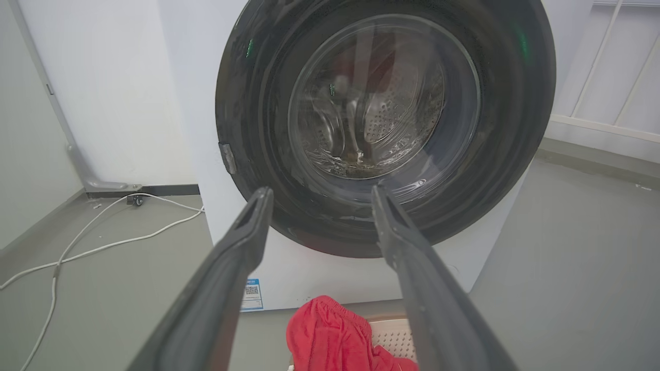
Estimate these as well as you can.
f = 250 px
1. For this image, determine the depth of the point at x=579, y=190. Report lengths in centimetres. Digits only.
115.4
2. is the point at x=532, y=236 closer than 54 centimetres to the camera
No.
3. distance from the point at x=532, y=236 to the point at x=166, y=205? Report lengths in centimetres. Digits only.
146.4
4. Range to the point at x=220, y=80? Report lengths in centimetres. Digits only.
33.9
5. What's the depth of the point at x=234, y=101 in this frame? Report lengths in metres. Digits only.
0.350
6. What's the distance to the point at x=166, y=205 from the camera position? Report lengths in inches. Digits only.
43.3
